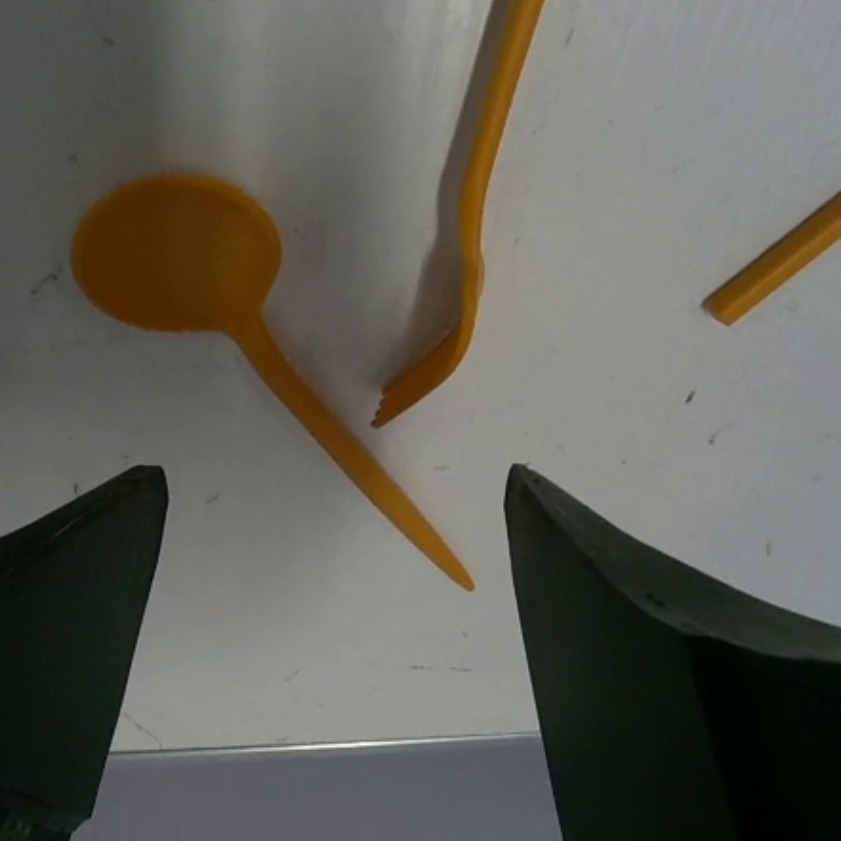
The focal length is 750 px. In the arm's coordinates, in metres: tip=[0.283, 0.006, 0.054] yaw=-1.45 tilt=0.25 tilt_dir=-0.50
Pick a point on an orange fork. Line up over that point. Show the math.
Orange fork: at (489, 155)
Going straight down, the gripper lands at: (312, 345)
Error right in the image ≈ 0.039 m
Error up in the image ≈ 0.047 m
Image right, in the arm's axes = (cos(yaw), sin(yaw)) = (cos(-1.45), sin(-1.45)) = (0.121, -0.993)
Image up, in the arm's axes = (-sin(yaw), cos(yaw)) = (0.993, 0.121)
Move = error right × image right + error up × image up = 0.039 × (0.121, -0.993) + 0.047 × (0.993, 0.121) = (0.051, -0.033) m
Goal = tip + move = (0.283, 0.006) + (0.051, -0.033) = (0.334, -0.027) m
Length of the move = √(0.051² + (-0.033)²) = 0.061 m
Lined up already (within 0.02 m)? 0.061 ≥ 0.02, so no
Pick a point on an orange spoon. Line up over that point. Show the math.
Orange spoon: at (178, 254)
Going straight down, the gripper lands at: (312, 345)
Error right in the image ≈ -0.028 m
Error up in the image ≈ 0.031 m
Image right, in the arm's axes = (cos(yaw), sin(yaw)) = (cos(-1.45), sin(-1.45)) = (0.121, -0.993)
Image up, in the arm's axes = (-sin(yaw), cos(yaw)) = (0.993, 0.121)
Move = error right × image right + error up × image up = -0.028 × (0.121, -0.993) + 0.031 × (0.993, 0.121) = (0.027, 0.032) m
Goal = tip + move = (0.283, 0.006) + (0.027, 0.032) = (0.310, 0.038) m
Length of the move = √(0.027² + 0.032²) = 0.042 m
Lined up already (within 0.02 m)? 0.042 ≥ 0.02, so no
